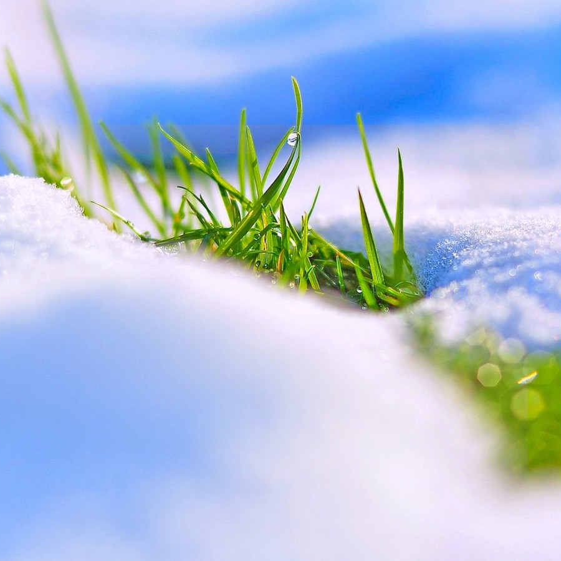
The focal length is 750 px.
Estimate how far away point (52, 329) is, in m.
0.162
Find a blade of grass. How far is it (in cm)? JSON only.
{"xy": [372, 170], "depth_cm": 23.5}
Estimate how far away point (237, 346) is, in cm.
15.9
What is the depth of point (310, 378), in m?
0.155
